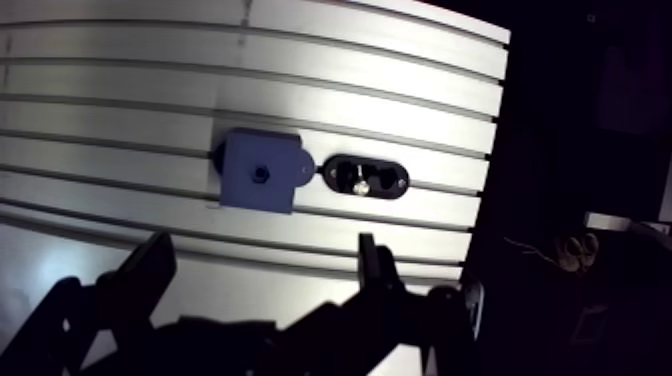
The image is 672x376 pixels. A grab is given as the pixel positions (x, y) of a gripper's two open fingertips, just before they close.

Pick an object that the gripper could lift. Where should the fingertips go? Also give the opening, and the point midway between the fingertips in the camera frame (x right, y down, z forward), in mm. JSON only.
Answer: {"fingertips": [[219, 162], [303, 174]], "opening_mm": 90, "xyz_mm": [-75, -32, 401]}

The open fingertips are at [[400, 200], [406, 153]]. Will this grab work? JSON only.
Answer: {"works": false, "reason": "slips"}

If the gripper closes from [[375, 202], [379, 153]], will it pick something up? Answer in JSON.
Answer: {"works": true}

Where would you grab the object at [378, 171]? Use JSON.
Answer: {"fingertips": [[363, 204], [378, 152]]}

